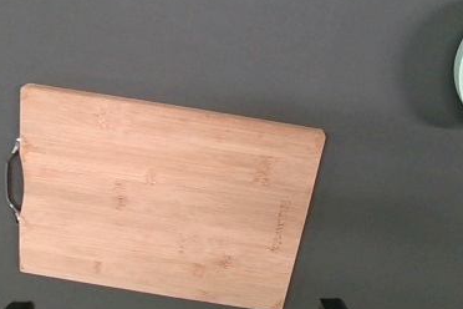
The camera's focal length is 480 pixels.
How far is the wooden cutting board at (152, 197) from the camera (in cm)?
55.1
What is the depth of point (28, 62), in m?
0.516
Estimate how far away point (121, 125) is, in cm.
52.3
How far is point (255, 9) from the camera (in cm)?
48.6
